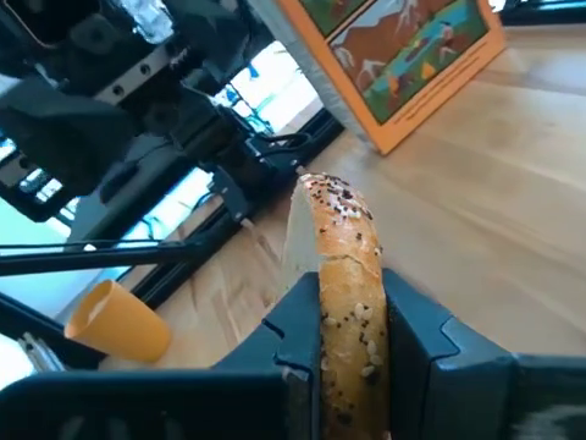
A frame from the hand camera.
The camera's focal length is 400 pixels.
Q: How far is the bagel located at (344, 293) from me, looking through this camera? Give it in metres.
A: 0.086
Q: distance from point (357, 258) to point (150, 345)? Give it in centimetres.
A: 46.2
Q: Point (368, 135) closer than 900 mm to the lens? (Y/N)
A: Y
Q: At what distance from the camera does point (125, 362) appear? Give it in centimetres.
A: 54.1
